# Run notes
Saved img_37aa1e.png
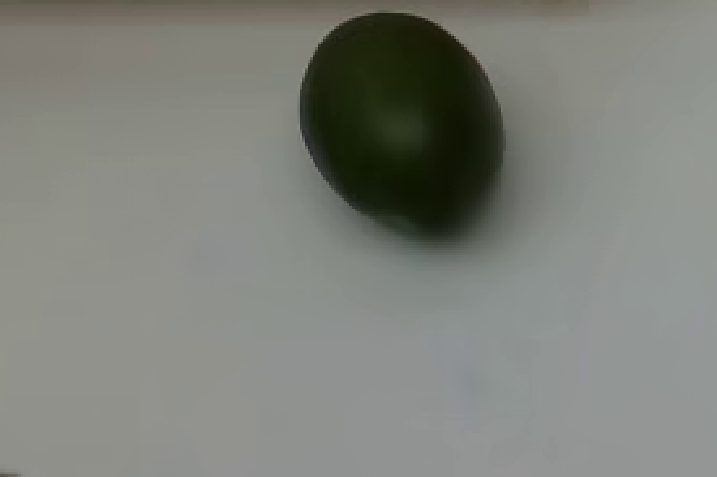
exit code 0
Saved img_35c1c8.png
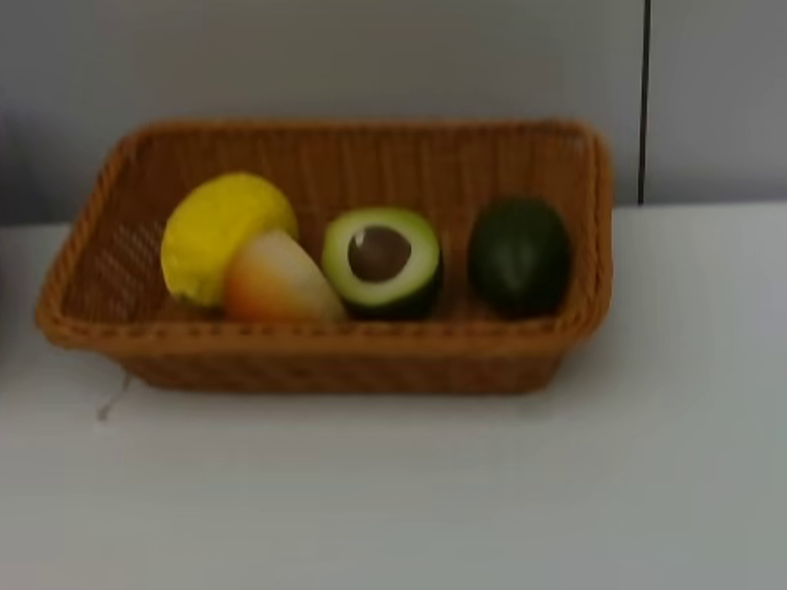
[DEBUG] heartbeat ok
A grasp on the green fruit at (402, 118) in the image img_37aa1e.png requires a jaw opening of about 2.7 inches.
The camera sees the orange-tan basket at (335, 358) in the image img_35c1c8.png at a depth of 22.6 inches.
